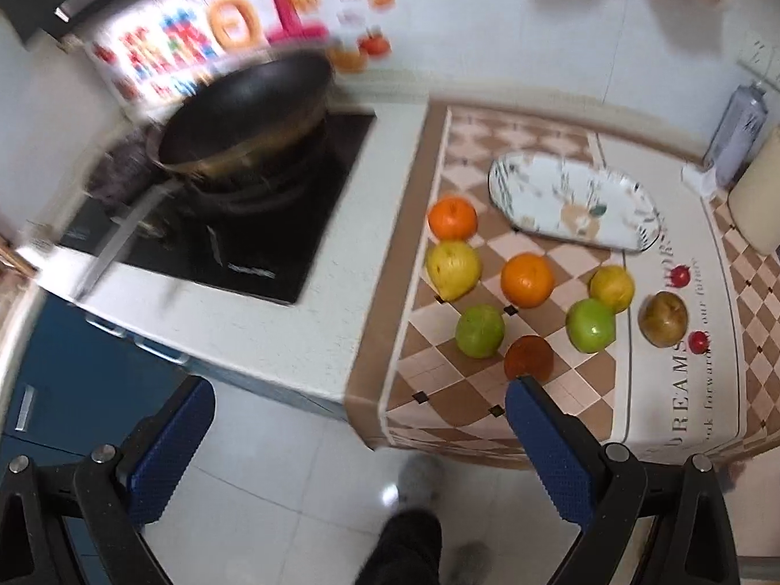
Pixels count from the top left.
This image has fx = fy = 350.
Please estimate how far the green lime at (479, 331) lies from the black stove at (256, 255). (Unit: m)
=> 0.316 metres
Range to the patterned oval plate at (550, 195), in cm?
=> 45.2 centimetres
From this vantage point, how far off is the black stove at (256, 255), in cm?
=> 48.4 centimetres
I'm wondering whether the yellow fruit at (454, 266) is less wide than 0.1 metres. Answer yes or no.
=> yes
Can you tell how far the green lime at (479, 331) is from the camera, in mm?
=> 334 millimetres
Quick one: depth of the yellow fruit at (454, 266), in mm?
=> 373 millimetres
